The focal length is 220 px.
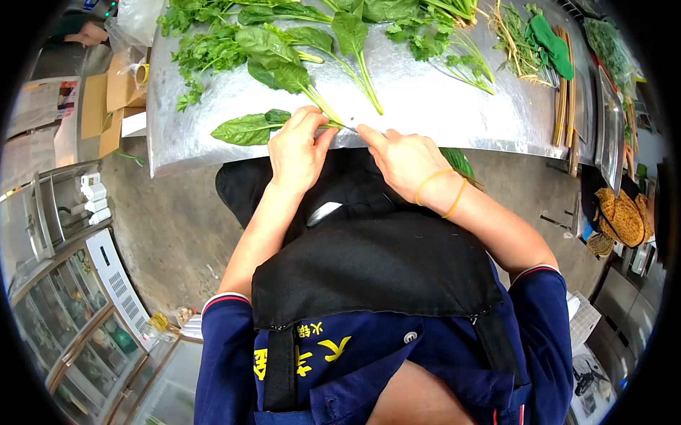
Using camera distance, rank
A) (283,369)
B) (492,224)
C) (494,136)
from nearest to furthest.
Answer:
(283,369), (492,224), (494,136)

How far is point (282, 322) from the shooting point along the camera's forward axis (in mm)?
158

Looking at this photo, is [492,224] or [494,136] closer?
[492,224]

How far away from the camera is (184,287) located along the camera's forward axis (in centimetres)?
130.4

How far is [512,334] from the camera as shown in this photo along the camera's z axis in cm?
12.0

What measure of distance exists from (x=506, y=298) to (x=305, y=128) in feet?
0.959

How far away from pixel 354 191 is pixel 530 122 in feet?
1.323

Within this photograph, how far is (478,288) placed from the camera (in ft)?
0.531

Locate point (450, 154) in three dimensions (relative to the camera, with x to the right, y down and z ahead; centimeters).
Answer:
(46.7, -24.6, 83.2)

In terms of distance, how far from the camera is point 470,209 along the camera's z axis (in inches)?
8.77

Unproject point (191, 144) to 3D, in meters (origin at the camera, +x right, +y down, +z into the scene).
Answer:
(-0.273, -0.126, 0.327)

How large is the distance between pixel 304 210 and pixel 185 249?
4.414ft

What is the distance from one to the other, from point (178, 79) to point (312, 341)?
486mm

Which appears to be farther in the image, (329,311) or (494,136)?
(494,136)

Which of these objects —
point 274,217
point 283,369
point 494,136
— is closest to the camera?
point 283,369

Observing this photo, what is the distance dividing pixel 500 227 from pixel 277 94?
1.202 feet

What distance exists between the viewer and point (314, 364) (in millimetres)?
134

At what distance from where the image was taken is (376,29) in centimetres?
27.3

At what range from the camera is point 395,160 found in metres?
0.244

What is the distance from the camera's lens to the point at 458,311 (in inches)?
5.72

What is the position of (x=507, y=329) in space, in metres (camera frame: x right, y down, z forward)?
(0.138, 0.096, 0.123)

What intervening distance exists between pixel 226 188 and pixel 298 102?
13.09 inches

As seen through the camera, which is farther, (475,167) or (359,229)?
(475,167)
